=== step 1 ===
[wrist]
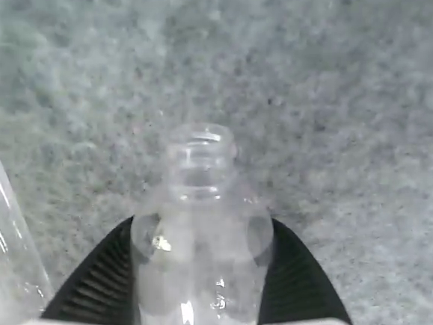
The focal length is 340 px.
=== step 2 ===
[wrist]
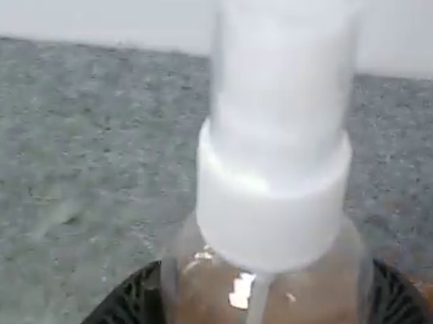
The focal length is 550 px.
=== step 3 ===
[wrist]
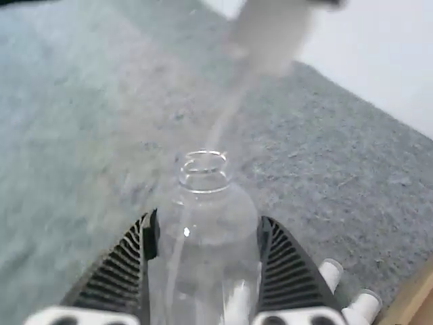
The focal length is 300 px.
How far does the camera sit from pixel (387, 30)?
It's roughly 39.9 centimeters from the lens.
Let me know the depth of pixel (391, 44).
Approximately 40.4 centimeters.
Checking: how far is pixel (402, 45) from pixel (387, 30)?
They're about 2.6 centimeters apart.
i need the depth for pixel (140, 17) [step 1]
Estimated at 10.9 centimeters.
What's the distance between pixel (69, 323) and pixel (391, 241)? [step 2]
It comes to 14.3 centimeters.
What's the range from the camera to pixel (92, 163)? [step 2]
28.7 centimeters from the camera.
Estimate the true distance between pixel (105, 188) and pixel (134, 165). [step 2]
1.8 centimeters
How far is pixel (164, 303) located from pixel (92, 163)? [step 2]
Somewhere around 17.3 centimeters.
